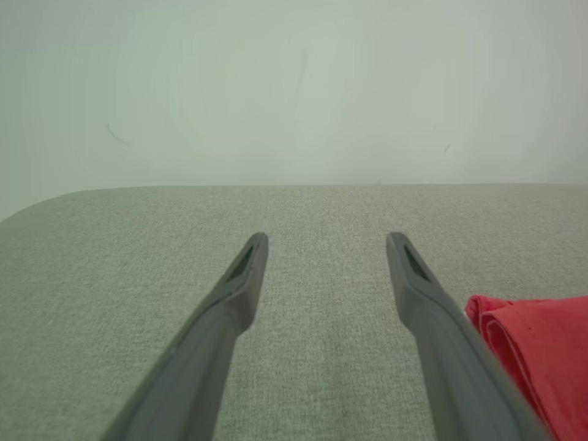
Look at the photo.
[request] In terms of depth, which comes first from the camera: the spot at pixel 51,163 or the spot at pixel 214,195?
[reply] The spot at pixel 214,195.
[request] what's the real distance the spot at pixel 214,195 to the spot at pixel 143,168
[reply] Roughly 9.8 inches.
[request] Does the camera see the spot at pixel 535,271 from a shorter distance than the spot at pixel 143,168? Reply YES or NO.
[reply] YES.
[request] Which one's nearer, the spot at pixel 243,154 or the spot at pixel 87,373?
[reply] The spot at pixel 87,373.
[request] How far is the spot at pixel 243,154 away from the spot at pixel 51,163?
[reply] Roughly 12.8 inches.
